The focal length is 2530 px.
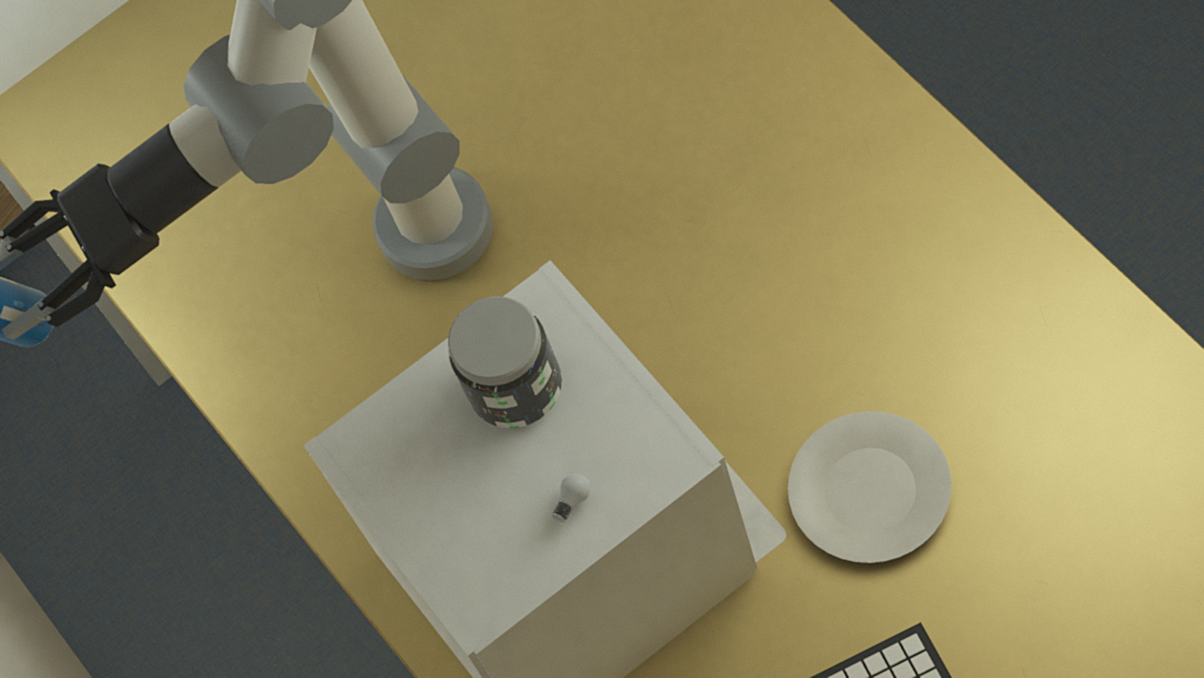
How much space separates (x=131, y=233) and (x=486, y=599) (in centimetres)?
44.0

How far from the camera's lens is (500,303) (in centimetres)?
213.0

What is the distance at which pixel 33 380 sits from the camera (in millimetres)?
3400

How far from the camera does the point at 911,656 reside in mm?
2310

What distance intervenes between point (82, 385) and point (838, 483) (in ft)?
4.41

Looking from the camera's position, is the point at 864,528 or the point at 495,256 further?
the point at 495,256

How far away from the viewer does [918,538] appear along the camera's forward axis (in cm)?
235.9

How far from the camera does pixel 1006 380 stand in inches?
95.57

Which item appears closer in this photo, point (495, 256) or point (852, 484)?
point (852, 484)

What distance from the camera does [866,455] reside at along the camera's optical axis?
2.41 meters

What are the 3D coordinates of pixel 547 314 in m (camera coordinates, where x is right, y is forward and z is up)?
(-0.048, 2.233, 0.022)

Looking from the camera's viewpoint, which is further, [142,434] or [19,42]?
[142,434]

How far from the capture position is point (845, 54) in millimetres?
2613

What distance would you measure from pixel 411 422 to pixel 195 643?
1.09m

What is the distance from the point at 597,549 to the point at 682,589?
0.19m

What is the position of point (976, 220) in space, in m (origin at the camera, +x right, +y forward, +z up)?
(0.371, 2.506, 0.117)

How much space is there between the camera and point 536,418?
2179mm

